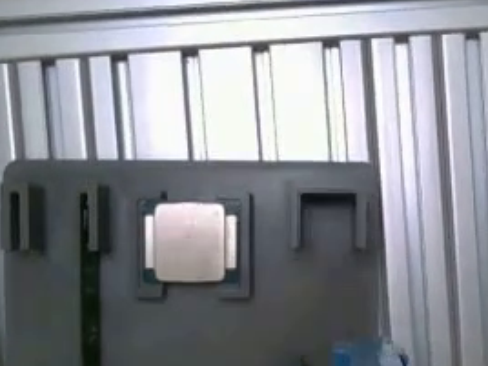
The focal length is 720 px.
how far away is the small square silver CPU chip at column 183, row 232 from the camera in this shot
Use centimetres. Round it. 38 cm.
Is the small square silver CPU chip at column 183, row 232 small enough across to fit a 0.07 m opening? Yes.
